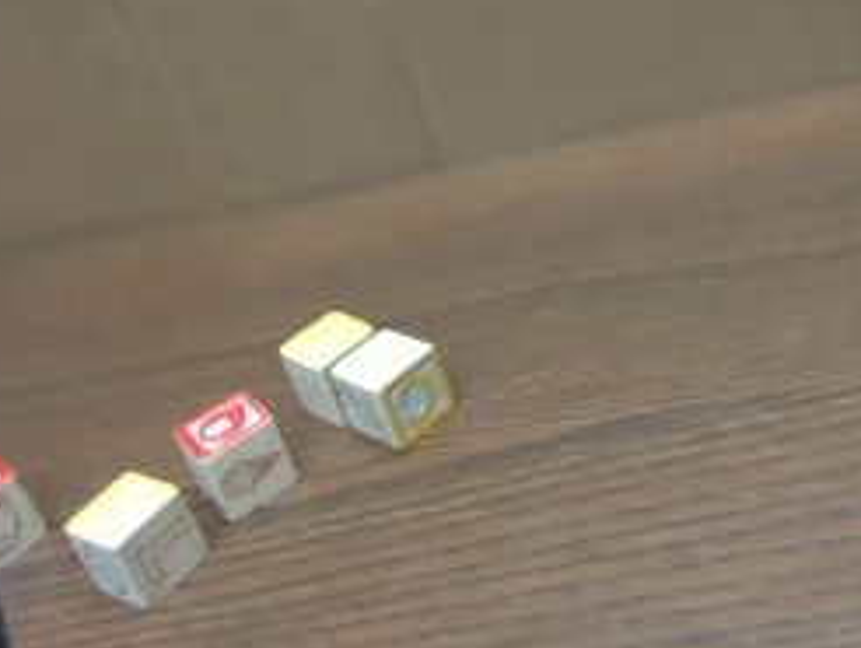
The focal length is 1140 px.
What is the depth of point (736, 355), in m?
0.428
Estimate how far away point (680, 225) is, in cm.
52.6
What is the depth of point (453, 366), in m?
0.473
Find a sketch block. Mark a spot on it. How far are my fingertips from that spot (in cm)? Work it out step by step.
Where the fingertips would meet: pixel (547, 629), depth ≈ 9.5 cm
Sketch block: pixel (134, 534), depth ≈ 38.0 cm
Forward = object depth - fingertip depth = 38.0 - 9.5 = 28.5 cm
Right of the fingertips ≈ -13.9 cm
Down from the fingertips ≈ 7.3 cm
Straight-line distance = sqrt(forward^2 + right^2 + down^2) = sqrt(28.5^2 + (-13.9)^2 + 7.3^2) = 32.5 cm
